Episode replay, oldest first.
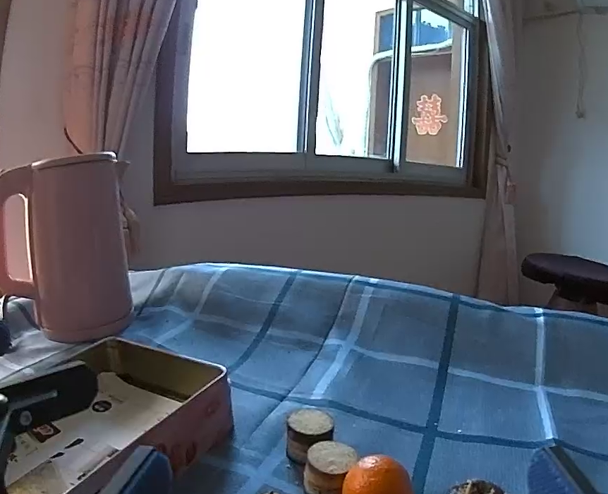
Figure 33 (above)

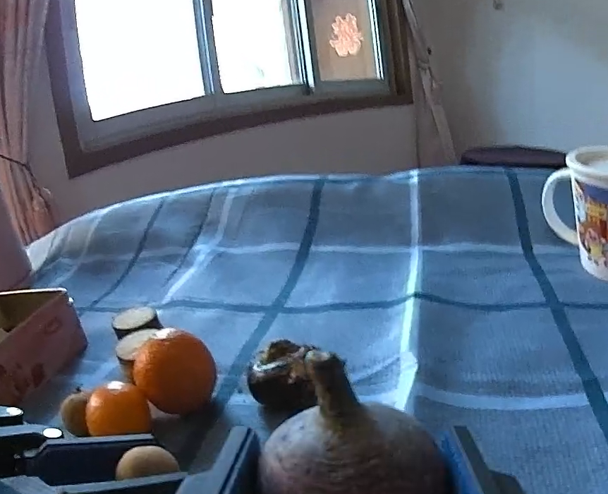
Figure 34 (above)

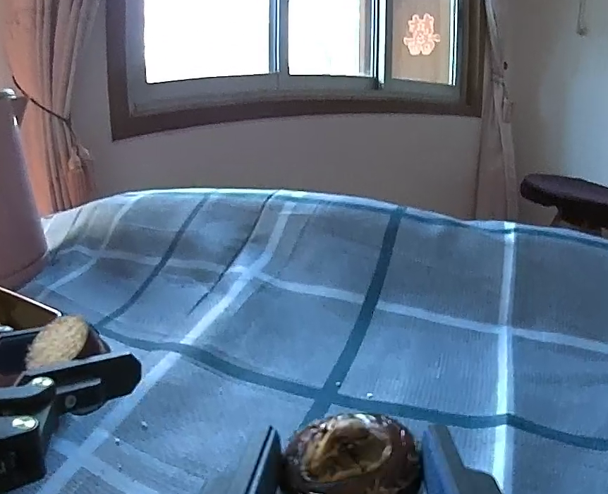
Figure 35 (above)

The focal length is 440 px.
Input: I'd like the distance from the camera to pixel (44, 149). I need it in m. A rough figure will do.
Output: 0.9 metres
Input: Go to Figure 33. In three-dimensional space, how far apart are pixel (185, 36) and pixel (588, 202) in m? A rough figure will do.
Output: 2.3 metres
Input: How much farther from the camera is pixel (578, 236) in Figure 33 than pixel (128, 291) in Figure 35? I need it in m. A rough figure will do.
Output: 1.8 metres
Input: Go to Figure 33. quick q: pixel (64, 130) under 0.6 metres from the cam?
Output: no
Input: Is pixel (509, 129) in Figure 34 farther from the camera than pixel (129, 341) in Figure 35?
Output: yes
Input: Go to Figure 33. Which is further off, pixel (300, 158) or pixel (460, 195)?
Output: pixel (460, 195)
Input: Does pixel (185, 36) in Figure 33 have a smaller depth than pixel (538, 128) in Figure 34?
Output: yes
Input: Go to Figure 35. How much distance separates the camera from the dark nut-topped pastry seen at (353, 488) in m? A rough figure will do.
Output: 0.1 metres
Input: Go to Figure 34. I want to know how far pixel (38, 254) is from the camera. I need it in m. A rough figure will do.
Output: 0.6 metres
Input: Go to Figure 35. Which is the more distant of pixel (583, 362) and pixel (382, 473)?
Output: pixel (583, 362)
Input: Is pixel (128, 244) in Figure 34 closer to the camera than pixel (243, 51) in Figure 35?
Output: yes
